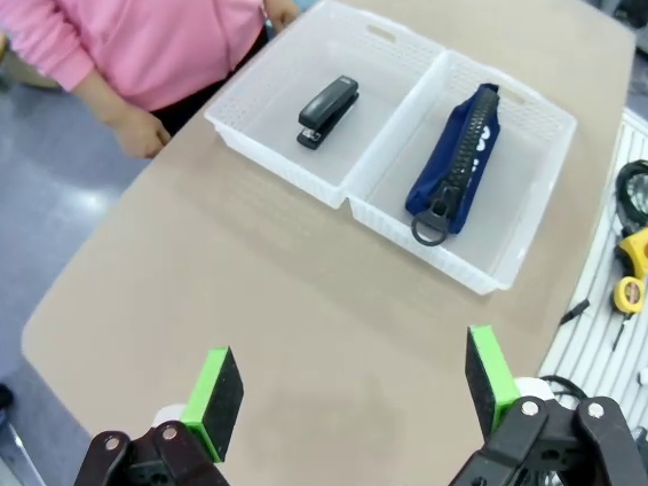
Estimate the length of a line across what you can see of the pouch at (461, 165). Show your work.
Physical size ≈ 7.5 cm
Opposite edges: (430, 153), (482, 173)
Size in the image = √((482 - 430)² + (173 - 153)²) = 56 px
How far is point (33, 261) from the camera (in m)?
1.537
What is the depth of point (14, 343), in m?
1.398
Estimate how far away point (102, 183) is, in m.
1.663
